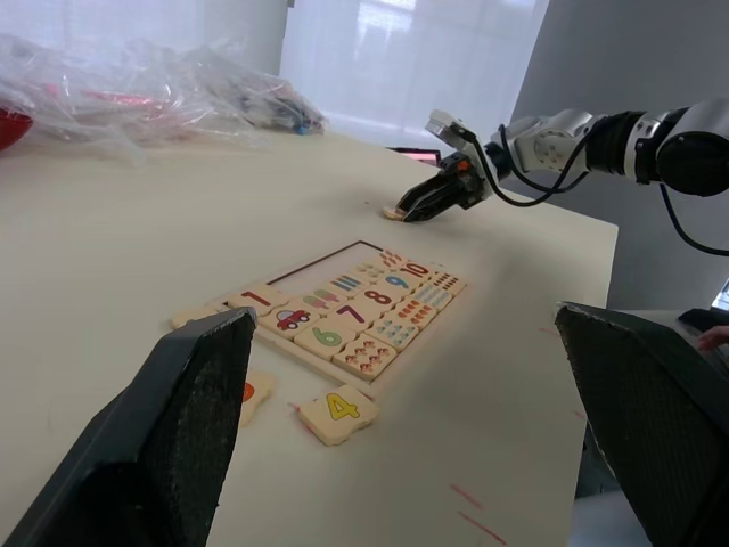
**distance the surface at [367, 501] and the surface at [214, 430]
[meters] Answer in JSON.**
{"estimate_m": 0.131}

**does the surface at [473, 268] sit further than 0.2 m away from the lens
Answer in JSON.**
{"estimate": true}

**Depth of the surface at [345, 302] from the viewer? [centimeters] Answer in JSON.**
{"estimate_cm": 32.1}

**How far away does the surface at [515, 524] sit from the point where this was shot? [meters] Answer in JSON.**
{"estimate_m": 0.193}

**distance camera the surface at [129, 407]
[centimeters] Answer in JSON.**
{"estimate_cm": 6.0}

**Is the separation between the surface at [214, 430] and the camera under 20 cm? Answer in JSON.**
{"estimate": true}

